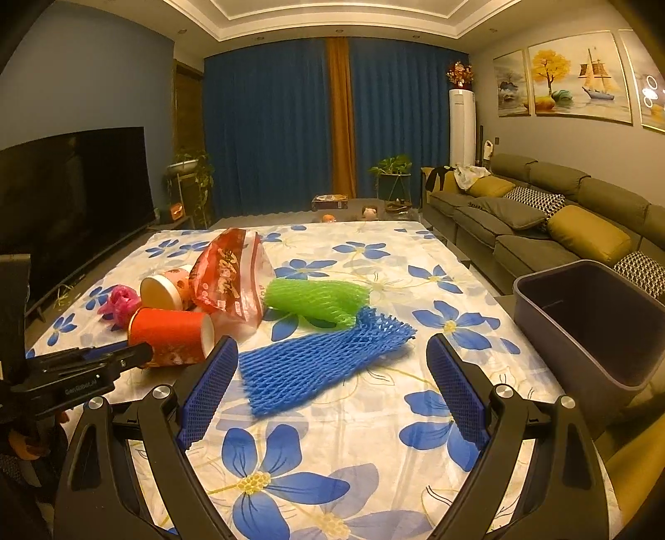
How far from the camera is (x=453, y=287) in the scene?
0.34 meters

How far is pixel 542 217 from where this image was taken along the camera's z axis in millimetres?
1254

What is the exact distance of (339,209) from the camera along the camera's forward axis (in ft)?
5.55

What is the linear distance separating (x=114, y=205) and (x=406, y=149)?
3.15m

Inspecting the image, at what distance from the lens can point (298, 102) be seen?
262.1 centimetres

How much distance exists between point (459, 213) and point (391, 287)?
1763 millimetres

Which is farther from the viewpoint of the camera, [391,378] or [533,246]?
[533,246]

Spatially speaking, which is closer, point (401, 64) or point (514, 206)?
point (514, 206)

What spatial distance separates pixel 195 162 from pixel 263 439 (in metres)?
2.41

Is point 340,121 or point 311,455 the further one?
point 340,121

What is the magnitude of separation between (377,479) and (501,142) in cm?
327.8

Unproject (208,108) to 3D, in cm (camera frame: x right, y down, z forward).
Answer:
(-157.4, -211.3, 255.5)

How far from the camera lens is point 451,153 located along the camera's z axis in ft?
9.08

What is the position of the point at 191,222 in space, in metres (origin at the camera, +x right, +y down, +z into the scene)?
(-1.225, -0.436, 2.000)

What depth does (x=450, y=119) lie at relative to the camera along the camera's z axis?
2.57 metres

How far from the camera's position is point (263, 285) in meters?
0.34

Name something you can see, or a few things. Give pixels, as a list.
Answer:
- flat blue foam net [320,361]
- smooth dark bin [589,324]

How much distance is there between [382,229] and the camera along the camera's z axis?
0.58m
